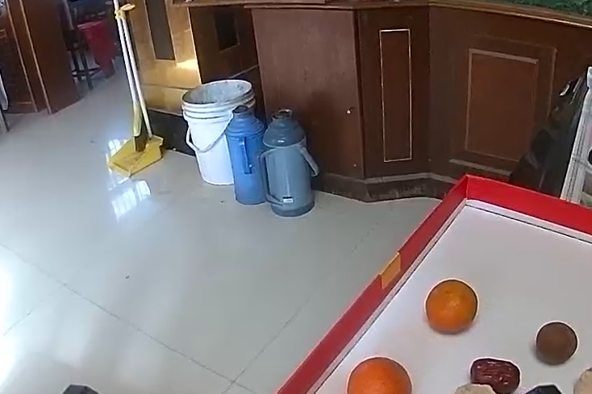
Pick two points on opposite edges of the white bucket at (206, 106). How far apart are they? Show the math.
Physical size ≈ 44.2 cm
Opposite edges: (218, 80), (218, 184)
Size in pixels = 184 - 80 = 104 px
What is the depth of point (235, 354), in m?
1.32
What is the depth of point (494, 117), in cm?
153.6
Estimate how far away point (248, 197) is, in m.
1.89
